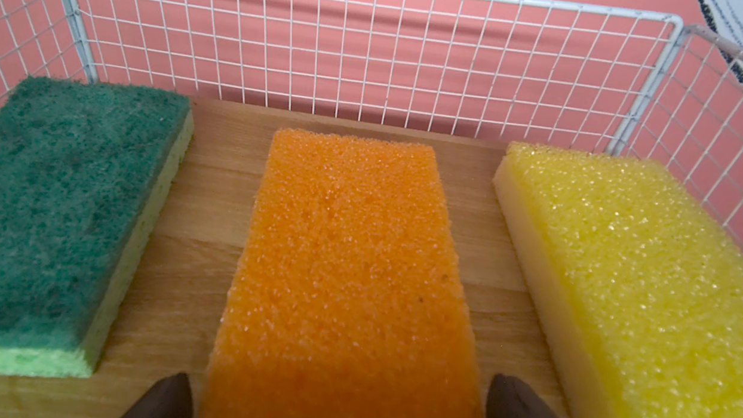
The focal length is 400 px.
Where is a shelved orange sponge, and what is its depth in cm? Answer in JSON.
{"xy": [342, 409], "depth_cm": 9.0}
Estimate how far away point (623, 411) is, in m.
0.095
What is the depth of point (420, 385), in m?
0.095
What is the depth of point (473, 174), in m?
0.193
